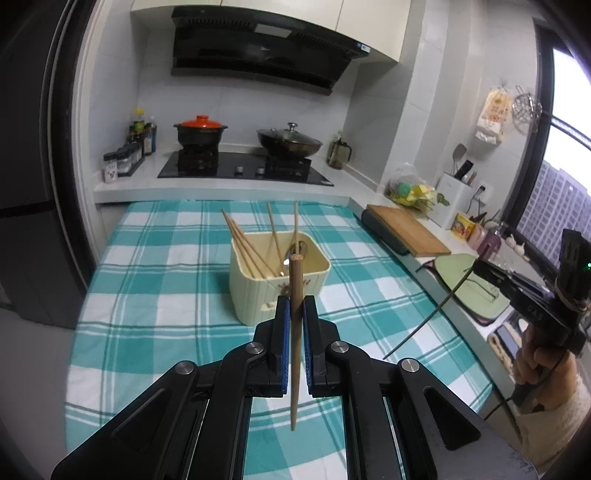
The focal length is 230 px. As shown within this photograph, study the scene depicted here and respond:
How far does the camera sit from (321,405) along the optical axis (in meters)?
0.292

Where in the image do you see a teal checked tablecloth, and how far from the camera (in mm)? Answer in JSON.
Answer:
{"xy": [166, 281], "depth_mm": 431}

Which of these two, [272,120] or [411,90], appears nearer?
[411,90]

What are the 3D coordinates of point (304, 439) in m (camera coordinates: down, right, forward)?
(0.282, 0.016, 0.239)

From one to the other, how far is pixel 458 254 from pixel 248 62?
1.251 metres

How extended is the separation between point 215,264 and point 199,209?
0.272m

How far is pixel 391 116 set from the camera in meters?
0.922

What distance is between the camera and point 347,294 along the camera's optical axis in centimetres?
52.3

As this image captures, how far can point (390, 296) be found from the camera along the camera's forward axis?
0.545 meters

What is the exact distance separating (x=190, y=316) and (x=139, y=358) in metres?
0.131

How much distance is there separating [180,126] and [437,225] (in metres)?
1.232

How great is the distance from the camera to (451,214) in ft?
2.865

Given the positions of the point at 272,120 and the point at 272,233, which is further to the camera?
the point at 272,120

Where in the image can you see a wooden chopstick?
(294, 332)

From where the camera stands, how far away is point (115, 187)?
0.605 metres

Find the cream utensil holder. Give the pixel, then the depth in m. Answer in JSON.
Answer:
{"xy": [273, 288], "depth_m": 0.353}

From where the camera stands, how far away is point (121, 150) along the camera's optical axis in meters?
0.657

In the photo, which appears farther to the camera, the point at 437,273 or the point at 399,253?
the point at 399,253

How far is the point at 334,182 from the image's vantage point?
1.050m

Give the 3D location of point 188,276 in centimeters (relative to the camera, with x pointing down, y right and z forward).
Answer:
(6.9, -23.1, 45.9)
